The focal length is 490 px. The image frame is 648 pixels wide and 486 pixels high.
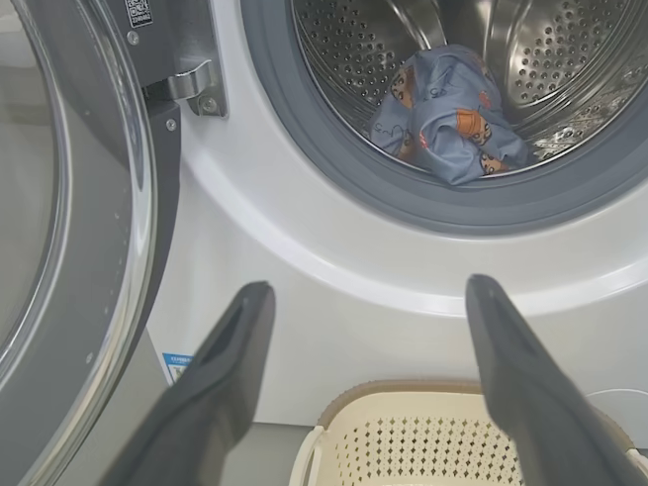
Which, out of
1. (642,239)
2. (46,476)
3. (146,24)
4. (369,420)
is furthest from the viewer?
(369,420)

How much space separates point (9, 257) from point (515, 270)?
34.0 centimetres

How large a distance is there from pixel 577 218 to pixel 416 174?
0.437 feet

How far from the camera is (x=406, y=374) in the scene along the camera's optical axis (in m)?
0.464

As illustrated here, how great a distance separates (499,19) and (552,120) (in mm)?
147

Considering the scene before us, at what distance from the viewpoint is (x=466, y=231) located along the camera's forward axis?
1.235ft

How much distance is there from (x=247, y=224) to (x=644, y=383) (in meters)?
0.391

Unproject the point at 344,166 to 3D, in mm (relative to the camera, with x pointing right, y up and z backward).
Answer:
(16, 56, -355)

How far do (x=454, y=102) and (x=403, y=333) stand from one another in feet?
0.685

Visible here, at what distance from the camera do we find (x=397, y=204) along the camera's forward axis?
0.372m

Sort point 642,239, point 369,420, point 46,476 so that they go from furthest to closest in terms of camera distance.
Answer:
point 369,420
point 642,239
point 46,476

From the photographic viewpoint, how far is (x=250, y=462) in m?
0.539

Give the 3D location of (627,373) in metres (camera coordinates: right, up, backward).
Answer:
(0.281, -0.123, -0.422)

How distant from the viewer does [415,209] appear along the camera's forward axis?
372 millimetres

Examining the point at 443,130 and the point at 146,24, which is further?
the point at 443,130

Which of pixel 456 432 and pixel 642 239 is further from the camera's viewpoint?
pixel 456 432

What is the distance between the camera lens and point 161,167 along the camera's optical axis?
29.5 cm

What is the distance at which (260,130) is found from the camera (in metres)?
0.348

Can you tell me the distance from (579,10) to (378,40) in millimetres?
252

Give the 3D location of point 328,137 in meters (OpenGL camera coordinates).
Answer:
(0.004, 0.076, -0.344)

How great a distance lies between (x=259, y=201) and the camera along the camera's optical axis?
1.259 ft

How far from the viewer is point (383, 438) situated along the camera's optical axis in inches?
18.99
